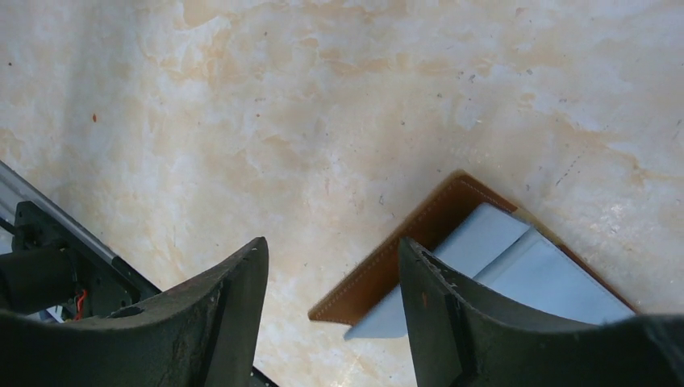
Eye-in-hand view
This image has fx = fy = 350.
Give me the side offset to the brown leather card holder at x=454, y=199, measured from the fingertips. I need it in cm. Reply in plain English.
6.9 centimetres to the right to line up with the brown leather card holder.
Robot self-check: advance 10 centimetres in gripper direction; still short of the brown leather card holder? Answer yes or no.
No
